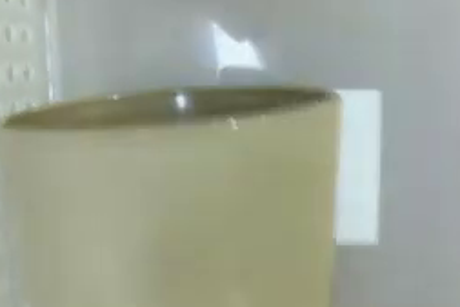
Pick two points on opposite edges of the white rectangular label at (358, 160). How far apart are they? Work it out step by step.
Physical size ≈ 5.2 cm
Edges: (356, 244), (360, 92)
Size in the image = √((360 − 356)² + (244 − 92)²) = 152 px
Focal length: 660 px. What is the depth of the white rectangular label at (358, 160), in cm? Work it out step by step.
Distance = focal length × physical size / size in the image = 660 × 5.2 / 152 = 22.6 cm
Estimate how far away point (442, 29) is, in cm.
21.2
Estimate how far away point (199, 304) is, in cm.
12.5
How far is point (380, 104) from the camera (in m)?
0.216
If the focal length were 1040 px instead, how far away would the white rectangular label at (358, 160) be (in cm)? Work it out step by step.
Distance = focal length × physical size / size in the image = 1040 × 5.2 / 152 = 35.6 cm
